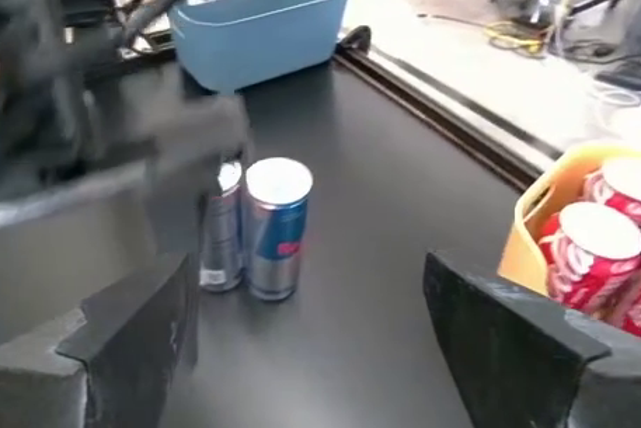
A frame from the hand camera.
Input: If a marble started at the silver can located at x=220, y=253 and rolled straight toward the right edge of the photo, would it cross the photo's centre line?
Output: Yes.
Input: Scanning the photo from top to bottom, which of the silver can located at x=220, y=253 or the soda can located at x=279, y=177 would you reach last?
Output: The silver can.
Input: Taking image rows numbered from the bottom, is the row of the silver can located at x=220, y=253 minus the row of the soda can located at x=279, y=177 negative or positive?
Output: Negative.
